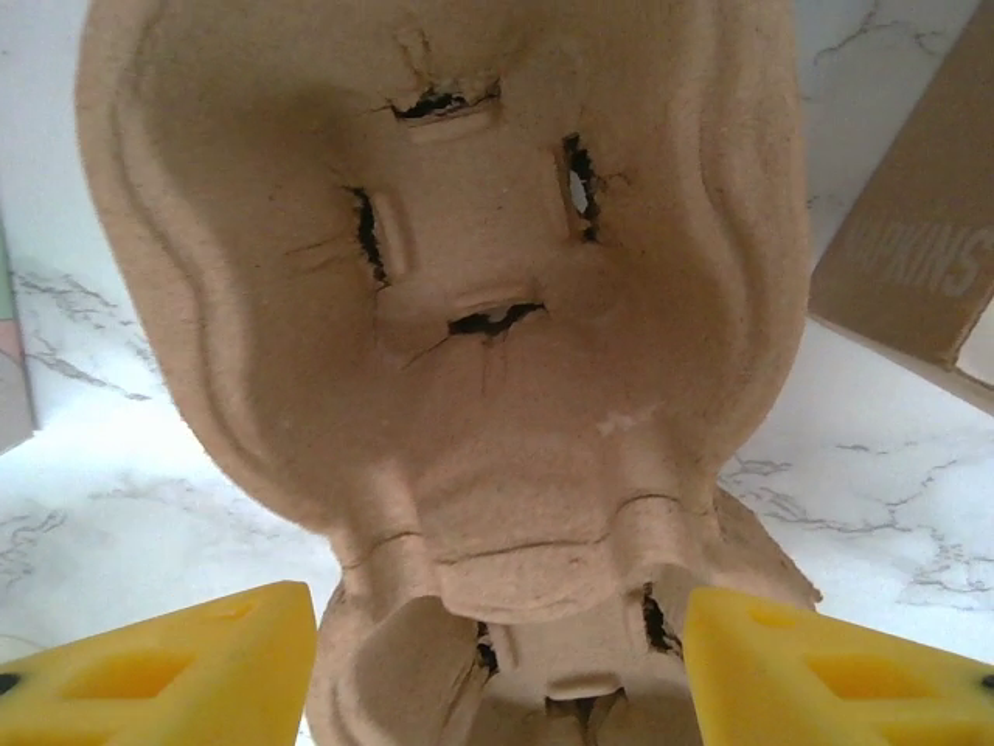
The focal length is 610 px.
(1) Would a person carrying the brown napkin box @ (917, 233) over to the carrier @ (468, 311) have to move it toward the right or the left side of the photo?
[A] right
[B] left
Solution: B
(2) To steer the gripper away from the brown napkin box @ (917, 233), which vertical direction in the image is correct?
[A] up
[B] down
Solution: B
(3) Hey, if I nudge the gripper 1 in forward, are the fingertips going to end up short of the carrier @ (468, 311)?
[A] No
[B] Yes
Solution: B
